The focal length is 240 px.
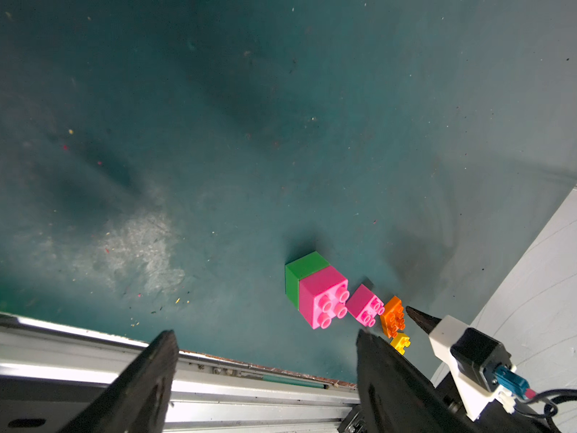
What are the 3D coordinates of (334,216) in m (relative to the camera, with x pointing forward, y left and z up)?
(0.209, -0.038, 0.000)

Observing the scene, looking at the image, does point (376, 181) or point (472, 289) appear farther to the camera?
point (472, 289)

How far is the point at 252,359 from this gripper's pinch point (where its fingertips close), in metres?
0.15

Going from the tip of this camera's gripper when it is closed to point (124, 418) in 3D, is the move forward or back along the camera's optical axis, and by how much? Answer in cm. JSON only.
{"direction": "back", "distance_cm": 3.6}

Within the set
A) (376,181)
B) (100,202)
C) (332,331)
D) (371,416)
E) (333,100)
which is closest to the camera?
(371,416)

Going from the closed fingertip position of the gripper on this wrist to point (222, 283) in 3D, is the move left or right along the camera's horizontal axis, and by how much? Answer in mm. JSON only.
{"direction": "left", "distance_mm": 40}

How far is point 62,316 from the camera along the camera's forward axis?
120mm

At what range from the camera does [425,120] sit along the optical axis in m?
0.23

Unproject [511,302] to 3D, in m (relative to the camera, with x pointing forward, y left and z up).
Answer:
(0.685, -0.577, -0.209)

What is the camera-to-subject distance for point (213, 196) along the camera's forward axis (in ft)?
0.46

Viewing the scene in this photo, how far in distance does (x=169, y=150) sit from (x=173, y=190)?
0.02 meters

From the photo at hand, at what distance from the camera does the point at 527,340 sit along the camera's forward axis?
0.65m

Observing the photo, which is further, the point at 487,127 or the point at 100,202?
the point at 487,127

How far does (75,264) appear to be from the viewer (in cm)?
11.4

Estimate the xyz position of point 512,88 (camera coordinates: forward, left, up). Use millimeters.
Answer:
(299, -258, 139)

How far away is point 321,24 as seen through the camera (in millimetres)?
139

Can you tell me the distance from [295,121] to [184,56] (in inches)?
2.82

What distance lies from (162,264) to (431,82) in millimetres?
249

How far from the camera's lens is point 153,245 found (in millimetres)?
132

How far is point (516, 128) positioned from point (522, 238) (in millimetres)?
393

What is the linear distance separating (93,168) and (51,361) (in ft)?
0.36

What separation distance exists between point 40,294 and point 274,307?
15.4 cm

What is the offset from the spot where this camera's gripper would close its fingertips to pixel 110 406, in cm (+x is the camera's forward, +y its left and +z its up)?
(-3.9, 3.6, 0.4)

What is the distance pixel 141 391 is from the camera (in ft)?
0.22

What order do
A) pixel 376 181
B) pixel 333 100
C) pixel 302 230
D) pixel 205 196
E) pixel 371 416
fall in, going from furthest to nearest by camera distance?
pixel 376 181 → pixel 302 230 → pixel 333 100 → pixel 205 196 → pixel 371 416

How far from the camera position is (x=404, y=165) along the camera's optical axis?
239mm

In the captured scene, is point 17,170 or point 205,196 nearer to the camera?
point 17,170
